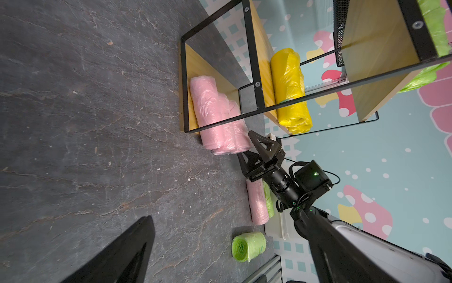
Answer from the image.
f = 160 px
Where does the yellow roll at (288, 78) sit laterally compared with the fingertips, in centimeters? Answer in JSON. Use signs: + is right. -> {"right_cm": 11.0}
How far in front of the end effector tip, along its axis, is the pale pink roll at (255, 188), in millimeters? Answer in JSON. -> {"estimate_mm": 326}
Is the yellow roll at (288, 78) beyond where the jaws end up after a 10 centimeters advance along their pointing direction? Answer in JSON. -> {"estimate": true}
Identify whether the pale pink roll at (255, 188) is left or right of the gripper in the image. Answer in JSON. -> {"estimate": "right"}
